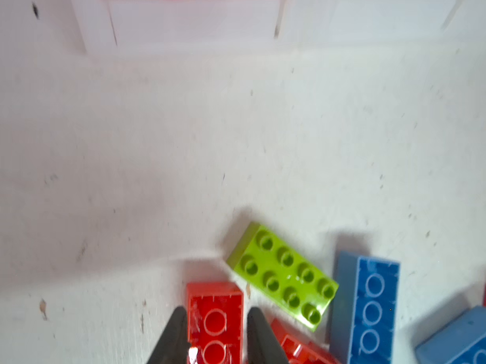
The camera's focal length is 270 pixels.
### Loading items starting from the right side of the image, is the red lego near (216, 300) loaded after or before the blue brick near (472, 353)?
after

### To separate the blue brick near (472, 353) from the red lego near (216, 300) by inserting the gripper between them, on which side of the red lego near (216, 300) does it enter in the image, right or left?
right

